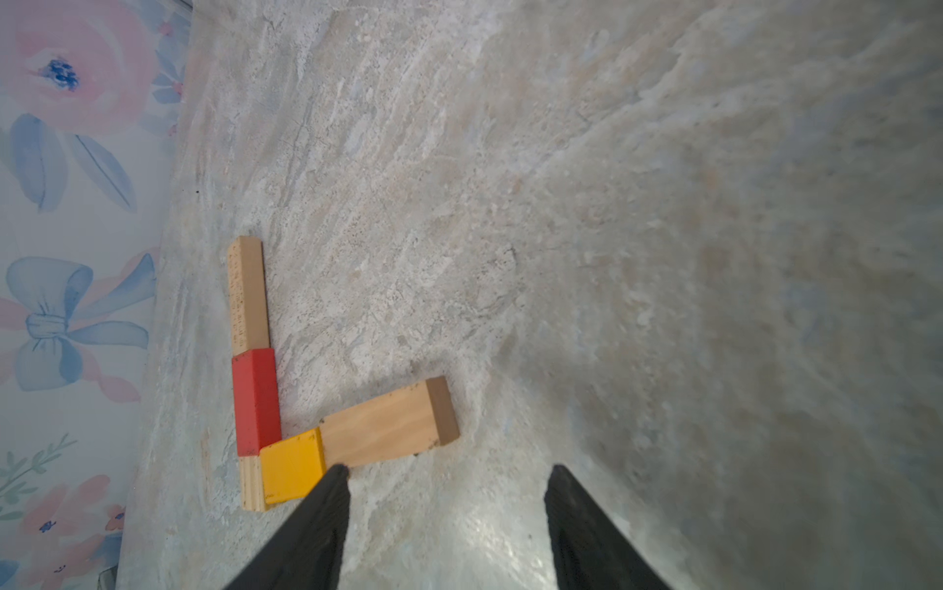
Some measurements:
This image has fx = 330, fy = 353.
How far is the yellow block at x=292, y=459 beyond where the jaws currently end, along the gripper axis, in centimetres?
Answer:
5.8
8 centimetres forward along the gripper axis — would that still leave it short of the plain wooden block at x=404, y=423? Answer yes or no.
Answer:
No.
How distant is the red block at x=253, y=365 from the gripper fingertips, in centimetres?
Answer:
17.0
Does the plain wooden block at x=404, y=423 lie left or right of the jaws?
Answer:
left
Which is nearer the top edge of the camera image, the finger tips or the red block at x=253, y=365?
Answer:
The red block at x=253, y=365.
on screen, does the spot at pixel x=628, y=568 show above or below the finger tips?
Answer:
Below.
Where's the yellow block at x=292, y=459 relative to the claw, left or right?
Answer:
left
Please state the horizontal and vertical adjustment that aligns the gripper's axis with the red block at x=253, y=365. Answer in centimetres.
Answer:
12.6 left; 4.3 down
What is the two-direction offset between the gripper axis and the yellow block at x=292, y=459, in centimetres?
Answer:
8.5 left; 6.5 down
